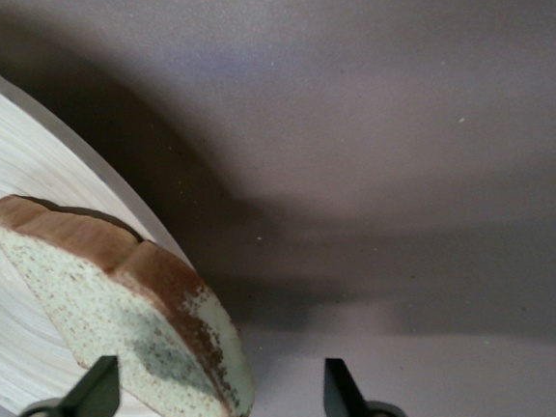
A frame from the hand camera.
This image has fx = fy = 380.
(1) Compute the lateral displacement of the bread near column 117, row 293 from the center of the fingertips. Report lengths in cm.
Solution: Something like 3.5 cm to the left.
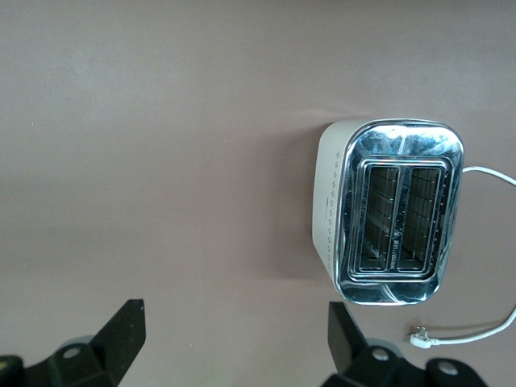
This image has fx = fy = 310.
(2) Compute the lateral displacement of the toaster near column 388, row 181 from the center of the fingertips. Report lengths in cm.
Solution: Something like 17.5 cm to the right.
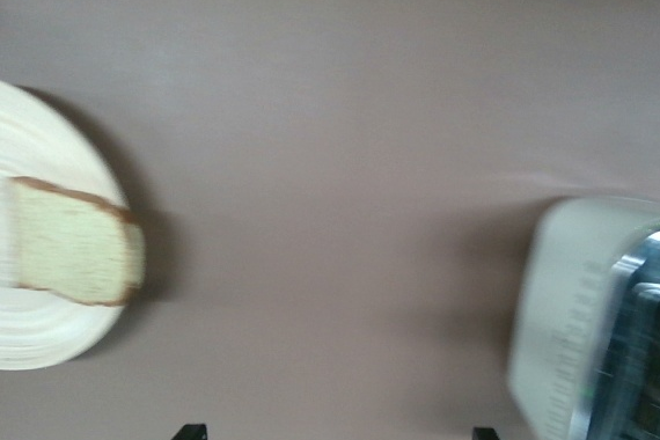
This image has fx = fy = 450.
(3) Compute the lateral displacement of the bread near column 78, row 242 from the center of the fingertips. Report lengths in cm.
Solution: Something like 27.5 cm to the left.
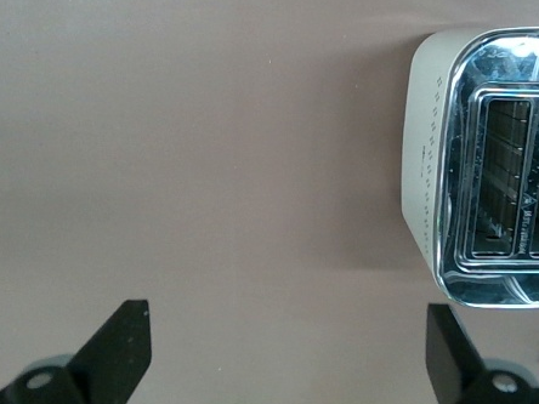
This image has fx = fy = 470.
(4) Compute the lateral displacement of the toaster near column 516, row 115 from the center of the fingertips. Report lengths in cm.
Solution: Something like 17.5 cm to the right.
